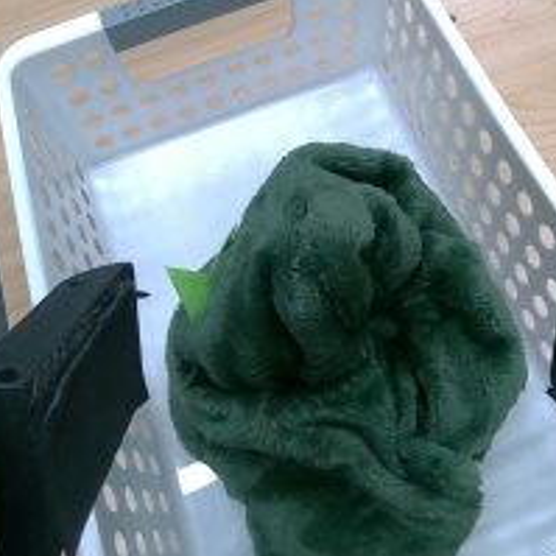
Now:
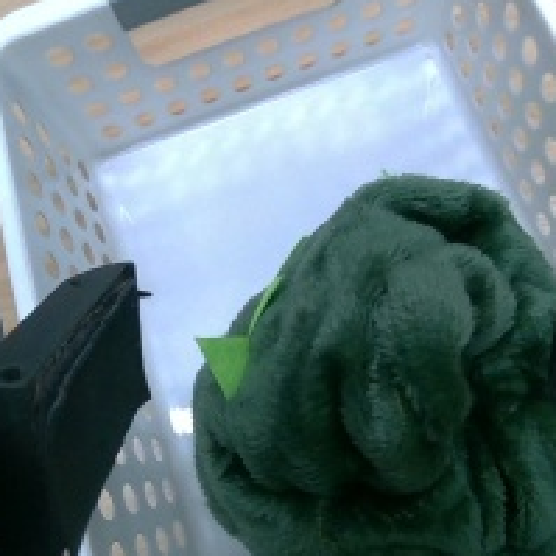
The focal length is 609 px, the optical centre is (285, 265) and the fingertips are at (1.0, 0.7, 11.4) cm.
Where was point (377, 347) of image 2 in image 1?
[299, 248]
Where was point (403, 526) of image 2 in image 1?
[329, 403]
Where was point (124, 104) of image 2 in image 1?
[114, 117]
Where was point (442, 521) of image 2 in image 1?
[360, 399]
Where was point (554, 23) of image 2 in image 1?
[450, 37]
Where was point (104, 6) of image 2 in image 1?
[100, 32]
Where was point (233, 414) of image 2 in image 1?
[195, 328]
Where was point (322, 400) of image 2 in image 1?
[259, 292]
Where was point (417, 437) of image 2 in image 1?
[329, 312]
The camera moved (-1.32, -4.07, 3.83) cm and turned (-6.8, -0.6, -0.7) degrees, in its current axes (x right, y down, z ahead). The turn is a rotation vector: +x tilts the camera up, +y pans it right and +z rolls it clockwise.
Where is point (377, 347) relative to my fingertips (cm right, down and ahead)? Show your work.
In image 1: (299, 248)
Lens distortion: small
Without the rotation = (299, 248) rotated by (6.8, 0.6, 0.7) degrees = (306, 175)
Disparity in y = 175 - 347 = -172 px
Pixels from centre = 175 - 265 = -90 px
Depth = (focal length * move down - pixels from centre * move ahead) / disparity = (609 * (-4.07) - (-90) * 3.83) / (-172) = (-2478.63 - (-344.7)) / (-172) = -2133.93 / (-172) = 12.4 cm
Right of the camera = (x - centre x) * depth / focal length = (377 - 285) * 12.4 / 609 = 1.9 cm
Down from the camera = (y - centre y) * depth / focal length = (347 - 265) * 12.4 / 609 = 1.7 cm
Offset = (right, down, depth) - fingertips = (1.9, 1.7, 12.4) - (1.0, 0.7, 11.4) = (0.9, 1.0, 1.0) cm
If I closed now, would that point be between the fingertips? maybe
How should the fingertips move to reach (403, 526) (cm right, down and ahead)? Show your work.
In image 1: (329, 403)
Lens distortion: small
Without the rotation = (329, 403) rotated by (6.8, 0.6, 0.7) degrees = (333, 329)
Disparity in y = 329 - 526 = -197 px
Pixels from centre = 329 - 265 = 64 px
Depth = (focal length * move down - pixels from centre * move ahead) / disparity = (609 * (-4.07) - 64 * 3.83) / (-197) = (-2478.63 - 245.12) / (-197) = -2723.75 / (-197) = 13.8 cm
Right of the camera = (x - centre x) * depth / focal length = (403 - 285) * 13.8 / 609 = 2.7 cm
Down from the camera = (y - centre y) * depth / focal length = (526 - 265) * 13.8 / 609 = 5.9 cm
Offset = (right, down, depth) - fingertips = (2.7, 5.9, 13.8) - (1.0, 0.7, 11.4) = (1.7, 5.2, 2.4) cm
If I closed now, would that point be between the fingertips? no
